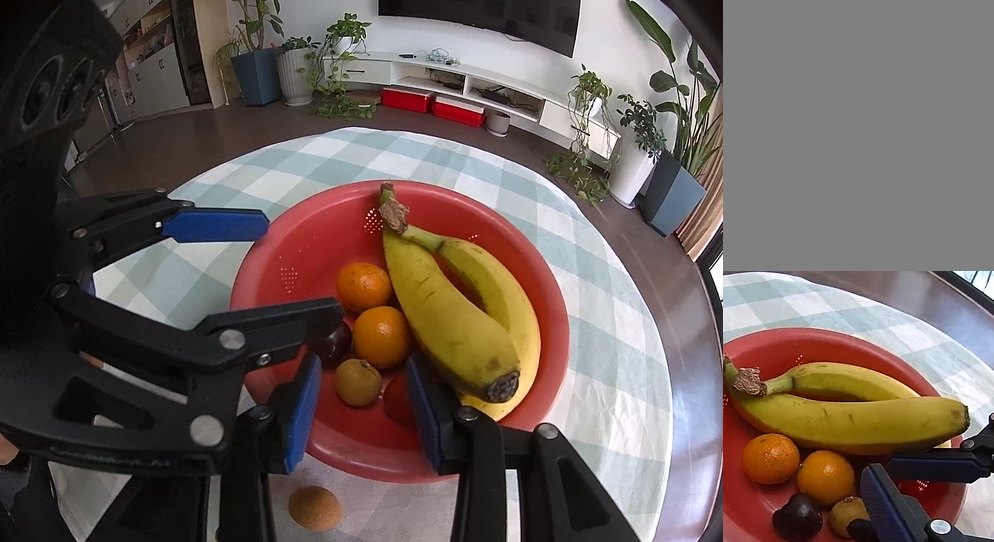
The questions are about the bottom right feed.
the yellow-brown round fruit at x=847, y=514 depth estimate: 17 cm
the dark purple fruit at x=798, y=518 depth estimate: 16 cm
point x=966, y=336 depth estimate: 162 cm
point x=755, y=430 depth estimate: 21 cm
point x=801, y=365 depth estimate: 24 cm
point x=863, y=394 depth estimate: 22 cm
